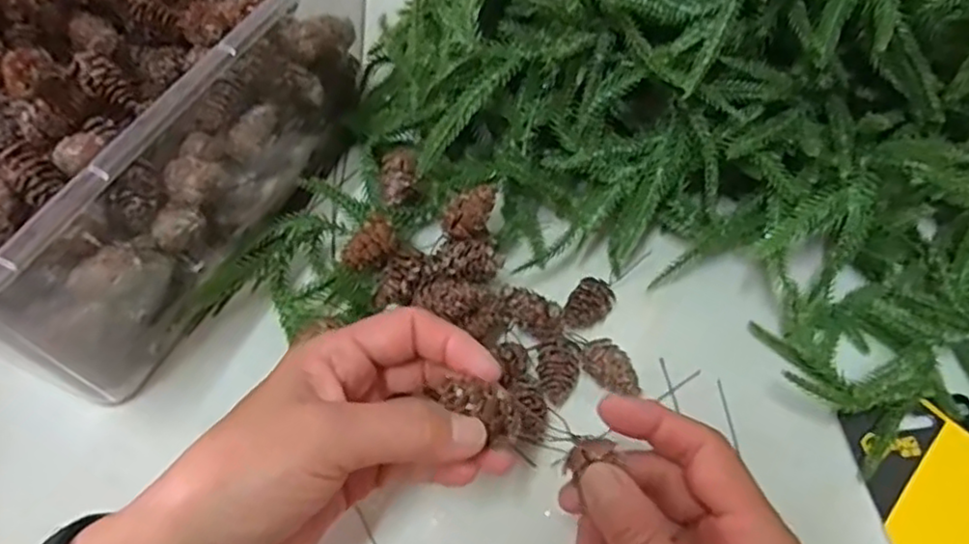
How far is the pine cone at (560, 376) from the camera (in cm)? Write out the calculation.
Edge pixels: (555, 338), (559, 407)
True size ≈ 3.7 cm
Apparent size = √((559 - 555)² + (407 - 338)²) = 69 px
Focal length ≈ 670 px
Distance = focal length × true size / apparent size = 670 × 3.7 / 69 = 35.9 cm
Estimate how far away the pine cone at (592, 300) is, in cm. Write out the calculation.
Edge pixels: (588, 276), (588, 328)
True size ≈ 2.9 cm
Apparent size = 328 - 276 = 52 px
Distance = focal length × true size / apparent size = 670 × 2.9 / 52 = 37.4 cm
